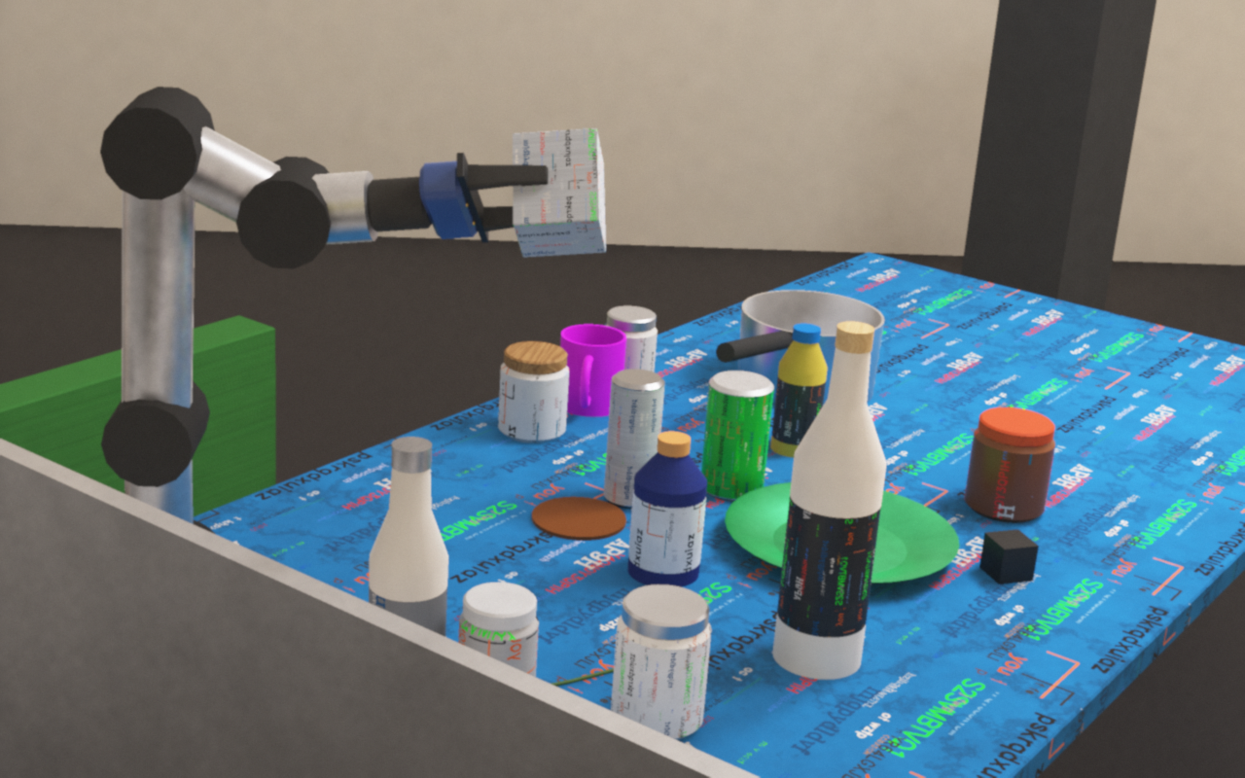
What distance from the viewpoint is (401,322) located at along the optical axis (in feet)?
15.201

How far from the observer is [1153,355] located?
237.3cm

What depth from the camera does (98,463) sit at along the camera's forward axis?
291.4 centimetres

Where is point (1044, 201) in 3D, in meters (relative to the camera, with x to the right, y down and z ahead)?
(0.873, -0.388, 3.719)

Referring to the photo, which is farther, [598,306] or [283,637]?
[598,306]

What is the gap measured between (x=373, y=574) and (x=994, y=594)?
0.631 metres

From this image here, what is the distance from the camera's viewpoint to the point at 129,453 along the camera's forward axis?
1.527 meters

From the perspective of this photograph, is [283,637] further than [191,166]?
No

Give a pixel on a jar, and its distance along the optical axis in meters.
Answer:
(662, 659), 1.372 meters

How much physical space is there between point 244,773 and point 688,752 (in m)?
0.418

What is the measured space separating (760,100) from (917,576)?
3804 mm

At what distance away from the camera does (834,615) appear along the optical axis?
1492 millimetres

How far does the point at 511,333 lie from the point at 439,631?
3.256m

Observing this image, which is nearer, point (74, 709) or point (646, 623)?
point (646, 623)

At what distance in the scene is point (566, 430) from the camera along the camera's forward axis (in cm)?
199.3

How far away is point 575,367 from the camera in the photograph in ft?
6.626

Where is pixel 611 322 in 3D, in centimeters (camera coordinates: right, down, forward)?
(-1.3, -7.7, 207.9)

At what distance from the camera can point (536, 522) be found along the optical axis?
1.755 meters
